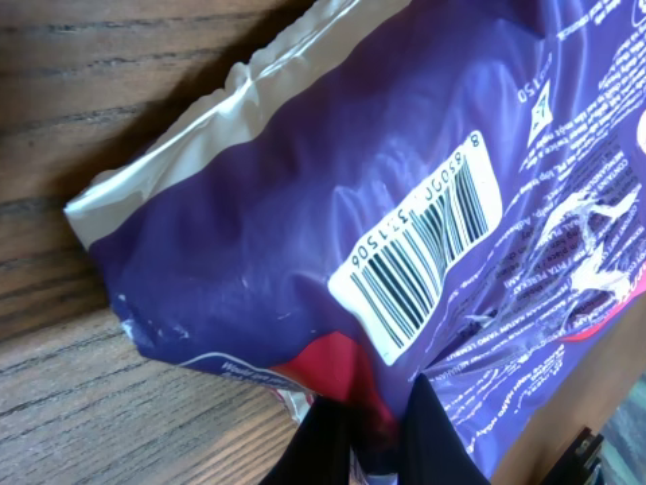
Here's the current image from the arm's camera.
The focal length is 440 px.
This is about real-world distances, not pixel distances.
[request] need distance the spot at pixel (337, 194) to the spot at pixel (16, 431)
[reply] Around 84 millimetres
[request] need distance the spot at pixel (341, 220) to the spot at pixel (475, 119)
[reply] Around 26 millimetres
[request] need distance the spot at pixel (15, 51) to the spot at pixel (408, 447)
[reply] Around 86 millimetres
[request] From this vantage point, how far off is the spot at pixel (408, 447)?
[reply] Around 63 millimetres
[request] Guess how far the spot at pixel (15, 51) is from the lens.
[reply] Around 73 millimetres
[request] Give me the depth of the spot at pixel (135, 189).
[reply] Around 67 millimetres
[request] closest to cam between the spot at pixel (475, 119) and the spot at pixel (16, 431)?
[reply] The spot at pixel (475, 119)
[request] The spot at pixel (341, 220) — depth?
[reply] Around 58 millimetres
